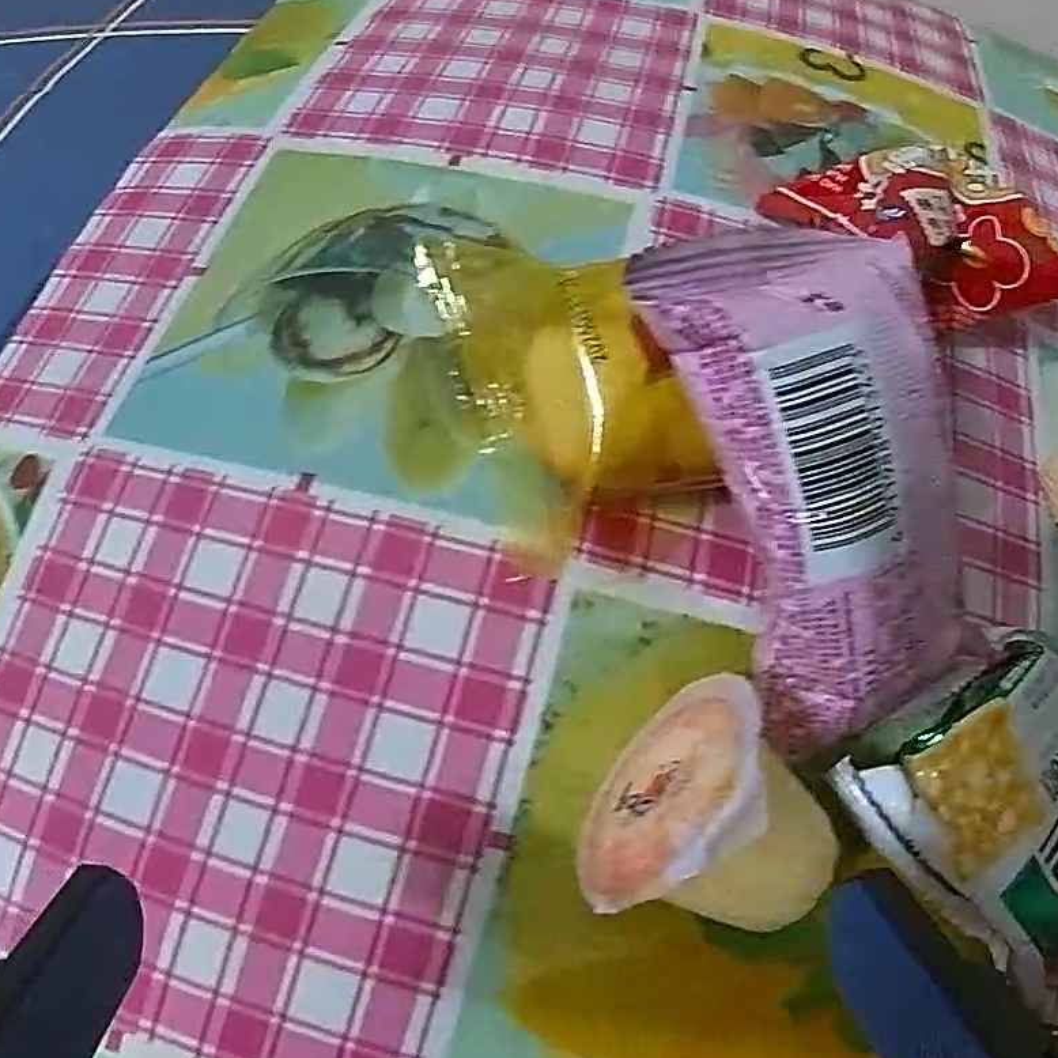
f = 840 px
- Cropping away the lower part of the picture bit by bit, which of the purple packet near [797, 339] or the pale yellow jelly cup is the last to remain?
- the purple packet
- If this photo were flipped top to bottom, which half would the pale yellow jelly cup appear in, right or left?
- right
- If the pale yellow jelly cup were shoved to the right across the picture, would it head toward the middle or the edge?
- the edge
